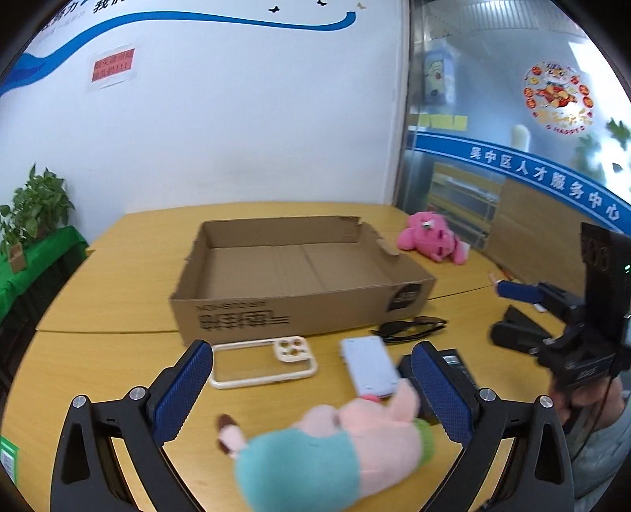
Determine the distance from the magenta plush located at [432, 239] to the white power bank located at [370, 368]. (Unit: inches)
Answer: 19.6 inches
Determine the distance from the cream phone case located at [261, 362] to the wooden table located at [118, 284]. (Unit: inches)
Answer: 16.0 inches
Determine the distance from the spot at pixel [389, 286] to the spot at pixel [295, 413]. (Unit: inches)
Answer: 9.4 inches
